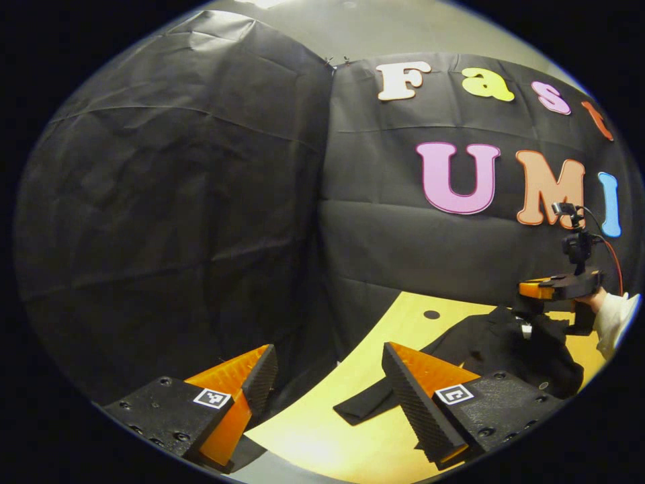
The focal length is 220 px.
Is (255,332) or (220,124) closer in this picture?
(220,124)

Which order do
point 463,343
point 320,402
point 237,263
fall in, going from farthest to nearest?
point 237,263 > point 463,343 > point 320,402

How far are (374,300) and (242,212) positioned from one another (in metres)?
0.651

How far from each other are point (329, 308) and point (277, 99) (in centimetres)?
103.5

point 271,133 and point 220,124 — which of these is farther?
point 271,133

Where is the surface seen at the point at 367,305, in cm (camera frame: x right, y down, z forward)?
(19.5, 31.2, 86.8)

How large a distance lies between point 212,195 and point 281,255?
0.315 meters

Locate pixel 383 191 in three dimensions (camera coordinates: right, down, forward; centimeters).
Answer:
(23.9, -22.5, 78.4)

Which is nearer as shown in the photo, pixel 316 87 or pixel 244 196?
pixel 244 196

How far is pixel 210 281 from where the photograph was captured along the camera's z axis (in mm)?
442

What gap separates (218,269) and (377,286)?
0.614m

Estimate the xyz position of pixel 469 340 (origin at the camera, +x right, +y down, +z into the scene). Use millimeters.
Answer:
(351, 267, 367)

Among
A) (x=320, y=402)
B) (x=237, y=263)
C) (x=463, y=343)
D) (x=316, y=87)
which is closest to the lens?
(x=320, y=402)

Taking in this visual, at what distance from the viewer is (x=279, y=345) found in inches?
26.34

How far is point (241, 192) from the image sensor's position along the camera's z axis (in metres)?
0.505

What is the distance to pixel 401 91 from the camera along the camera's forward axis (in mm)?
674

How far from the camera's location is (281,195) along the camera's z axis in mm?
646

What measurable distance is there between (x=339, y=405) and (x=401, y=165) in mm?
846

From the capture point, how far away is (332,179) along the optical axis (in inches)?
36.15

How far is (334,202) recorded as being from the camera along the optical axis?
914 mm

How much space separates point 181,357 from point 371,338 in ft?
1.534

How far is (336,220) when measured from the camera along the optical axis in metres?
0.916

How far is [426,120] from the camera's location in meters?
0.636
